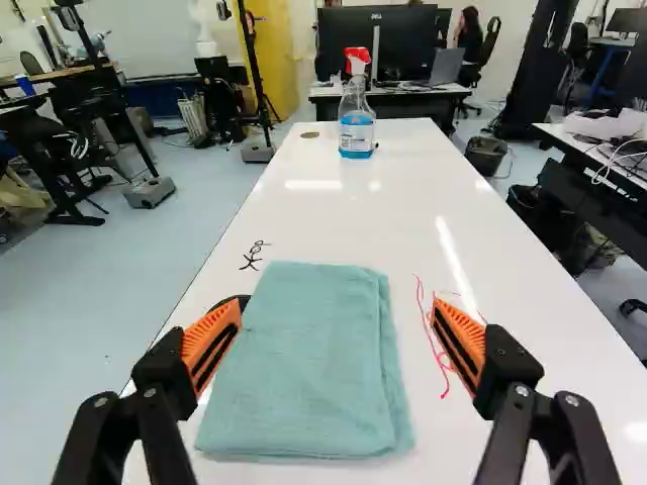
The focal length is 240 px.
Guess how far the folded pale green cloth towel at (312, 363) is from the lens.
Answer:
The folded pale green cloth towel at (312, 363) sits about 26.8 cm away.
In three-dimensional space, how far apart are the folded pale green cloth towel at (312, 363) and pixel (249, 377)?
Answer:
That's roughly 6.8 cm.
Estimate the camera's range to pixel (168, 301).
Answer:
About 132.1 cm.
Please compute the straight-line distance between pixel (587, 356) and pixel (84, 146).
Answer:
roughly 240.5 cm
